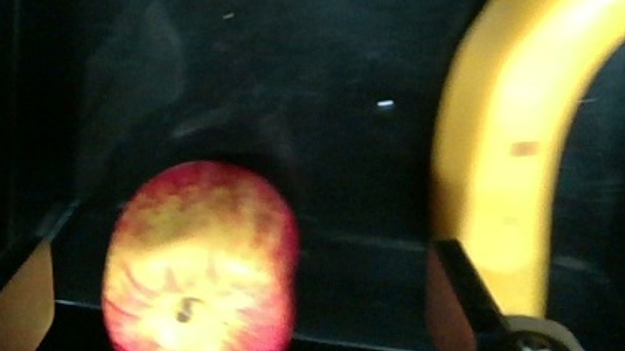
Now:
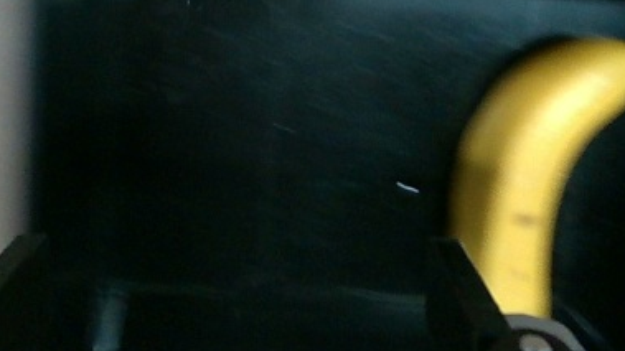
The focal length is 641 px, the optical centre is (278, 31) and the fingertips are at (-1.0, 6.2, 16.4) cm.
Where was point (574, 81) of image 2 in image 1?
out of view
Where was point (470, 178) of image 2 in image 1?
[460, 93]
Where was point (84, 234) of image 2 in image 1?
out of view
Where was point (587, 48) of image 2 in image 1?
out of view
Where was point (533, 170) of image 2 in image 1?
[537, 84]
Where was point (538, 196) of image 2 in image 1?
[541, 119]
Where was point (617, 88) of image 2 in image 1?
out of view
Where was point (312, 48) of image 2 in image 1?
out of view
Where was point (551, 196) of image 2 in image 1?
[559, 120]
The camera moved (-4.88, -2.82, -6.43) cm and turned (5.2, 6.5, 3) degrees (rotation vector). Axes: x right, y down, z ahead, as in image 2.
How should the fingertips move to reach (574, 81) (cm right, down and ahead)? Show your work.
Same point in image 1: out of view, so can't triangulate
Depth by eye ≈ 27.9 cm
Right of the camera = (x - centre x) * depth / focal length = (574 - 278) * 27.9 / 641 = 12.9 cm
Down from the camera = (y - centre y) * depth / focal length = (81 - 31) * 27.9 / 641 = 2.2 cm
From the fingertips = (right, down, depth) - fingertips = (12.9, 2.2, 27.9) - (-1.0, 6.2, 16.4) = (13.9, -4.0, 11.5) cm
Between the fingers? no
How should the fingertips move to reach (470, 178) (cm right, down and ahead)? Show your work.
Same point in image 1: (460, 93)
Lens distortion: small
Without the rotation = (460, 93) rotated by (-5.2, -6.5, -3) degrees = (390, 142)
Disparity in x = 390 - 470 = -80 px
Pixels from centre = 390 - 278 = 112 px
Depth = (focal length * move right - pixels from centre * move ahead) / disparity = (641 * (-4.88) - 112 * (-6.43)) / (-80) = (-3128.08 - (-720.16)) / (-80) = -2407.92 / (-80) = 30.1 cm
Right of the camera = (x - centre x) * depth / focal length = (470 - 278) * 30.1 / 641 = 9.0 cm
Down from the camera = (y - centre y) * depth / focal length = (178 - 31) * 30.1 / 641 = 6.9 cm
From the fingertips = (right, down, depth) - fingertips = (9.0, 6.9, 30.1) - (-1.0, 6.2, 16.4) = (10.0, 0.7, 13.7) cm
Between the fingers? no
